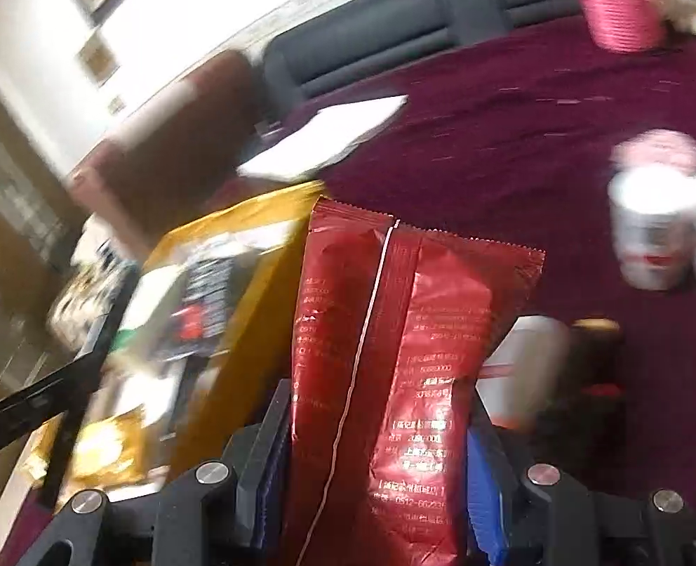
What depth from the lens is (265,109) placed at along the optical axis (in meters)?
1.670

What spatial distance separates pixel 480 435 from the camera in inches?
3.75

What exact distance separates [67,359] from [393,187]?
3261 mm

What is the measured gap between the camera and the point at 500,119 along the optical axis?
1.233 ft

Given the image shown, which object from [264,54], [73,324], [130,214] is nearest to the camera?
[130,214]

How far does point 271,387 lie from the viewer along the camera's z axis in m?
0.277

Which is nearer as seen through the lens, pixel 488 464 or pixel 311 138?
pixel 488 464

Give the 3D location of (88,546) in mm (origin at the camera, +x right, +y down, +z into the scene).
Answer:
(-46, 46, 55)

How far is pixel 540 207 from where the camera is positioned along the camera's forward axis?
10.51 inches

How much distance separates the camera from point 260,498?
3.08 inches

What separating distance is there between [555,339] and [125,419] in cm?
29.9

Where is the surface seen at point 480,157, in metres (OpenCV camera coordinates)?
(0.112, -0.107, 0.344)

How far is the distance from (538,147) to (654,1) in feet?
0.846

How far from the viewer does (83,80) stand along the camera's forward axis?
2.146 metres

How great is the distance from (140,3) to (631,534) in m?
2.474

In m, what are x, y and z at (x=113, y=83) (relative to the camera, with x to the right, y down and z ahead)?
(-1.435, -1.191, 2.121)

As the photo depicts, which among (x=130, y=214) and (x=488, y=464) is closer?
(x=488, y=464)

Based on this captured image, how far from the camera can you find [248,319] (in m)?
0.270

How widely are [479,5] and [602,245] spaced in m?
1.294

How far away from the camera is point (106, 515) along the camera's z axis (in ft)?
0.214

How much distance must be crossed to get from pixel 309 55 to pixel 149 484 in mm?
1590

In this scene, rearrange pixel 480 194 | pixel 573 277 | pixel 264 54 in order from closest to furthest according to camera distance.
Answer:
pixel 573 277
pixel 480 194
pixel 264 54

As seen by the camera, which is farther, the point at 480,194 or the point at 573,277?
the point at 480,194
